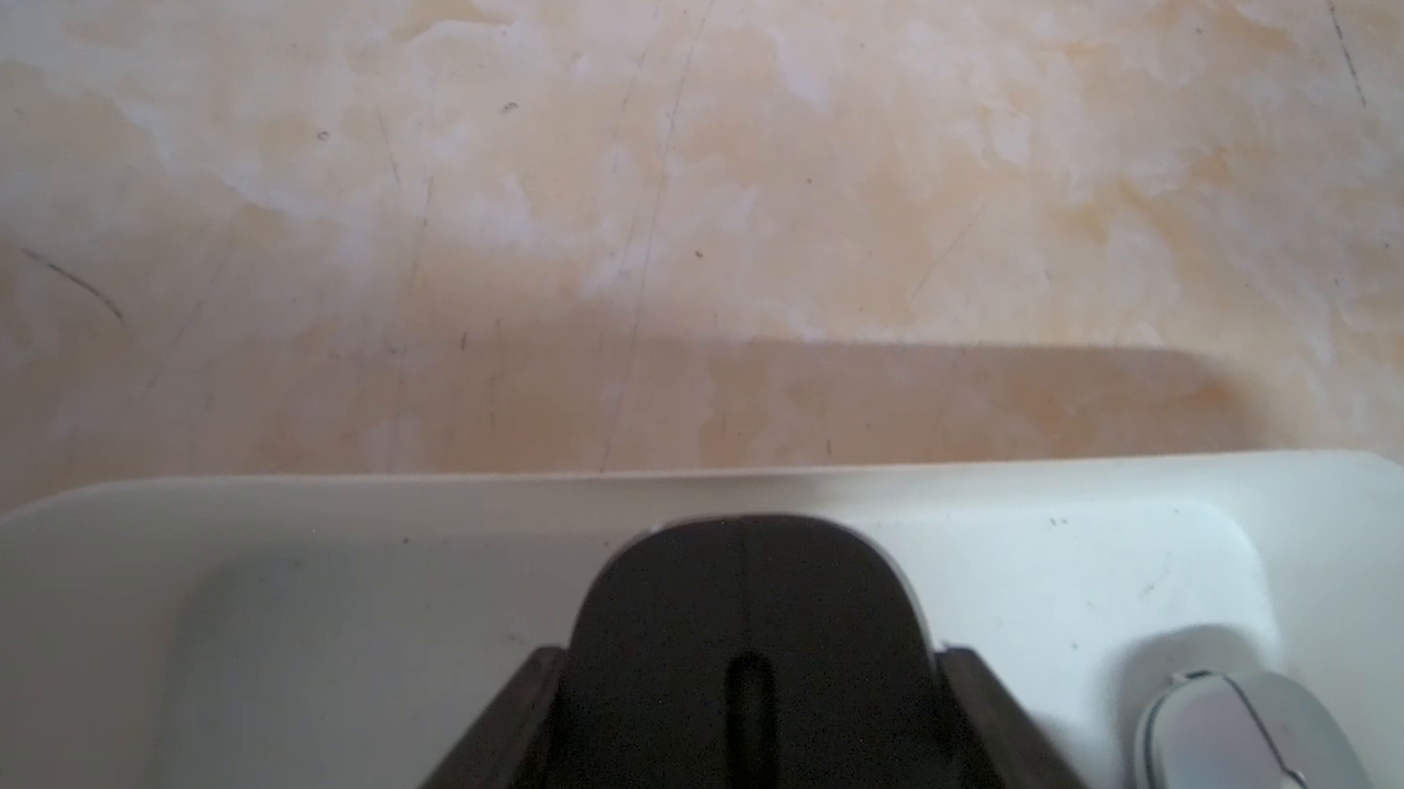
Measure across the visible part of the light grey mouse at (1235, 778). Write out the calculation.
Physical size ≈ 5.1 cm
Endpoints: (1137, 778), (1367, 778)
Size in pixels = 1367 - 1137 = 230 px
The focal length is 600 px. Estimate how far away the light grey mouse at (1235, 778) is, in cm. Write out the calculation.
Distance from the camera = focal length · physical size / size in pixels = 600 · 5.1 / 230 = 13.3 cm
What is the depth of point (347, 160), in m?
0.14
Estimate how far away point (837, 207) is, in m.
0.16
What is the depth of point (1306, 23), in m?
0.22
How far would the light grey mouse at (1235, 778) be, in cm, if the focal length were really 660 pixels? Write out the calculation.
Distance from the camera = focal length · physical size / size in pixels = 660 · 5.1 / 230 = 14.6 cm
